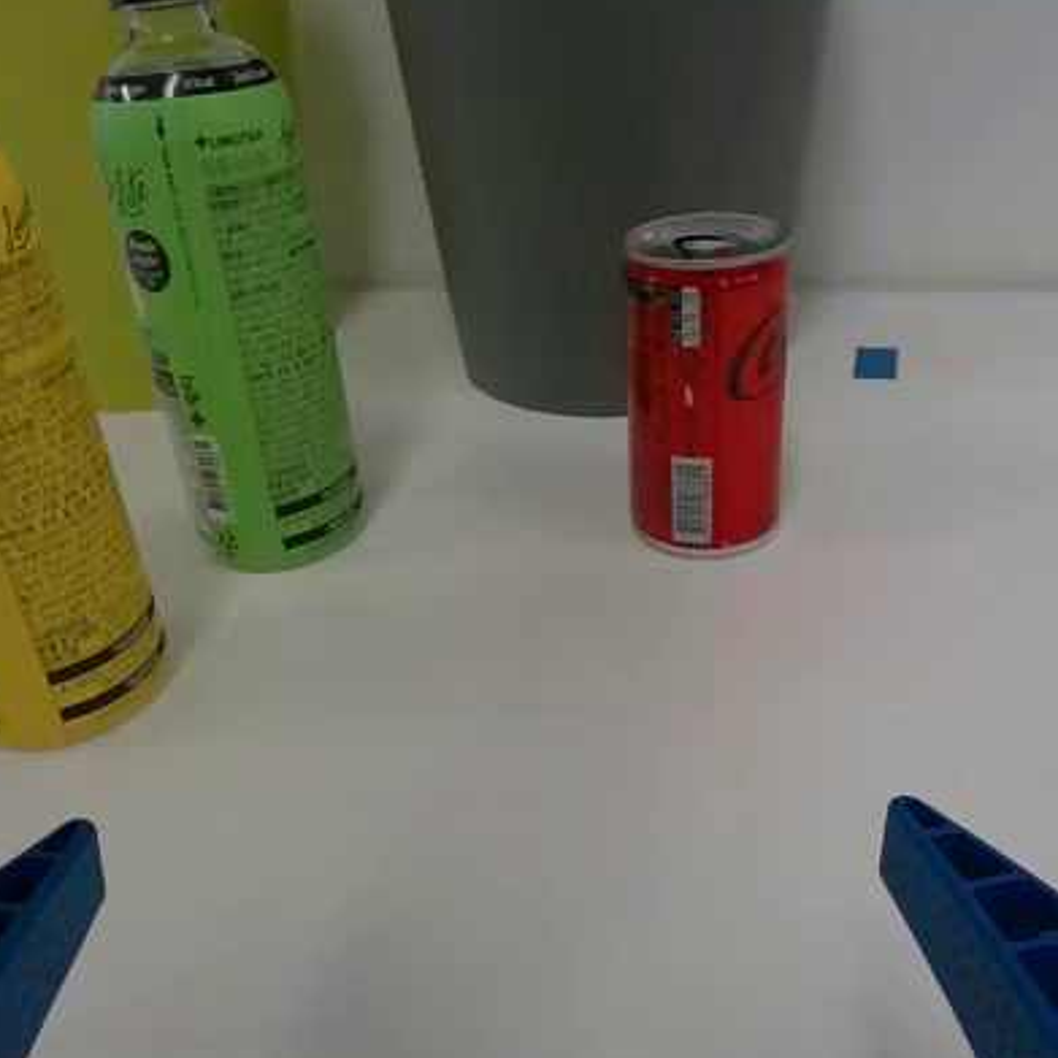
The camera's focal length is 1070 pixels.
front-most of the gray bin, the red can	The red can
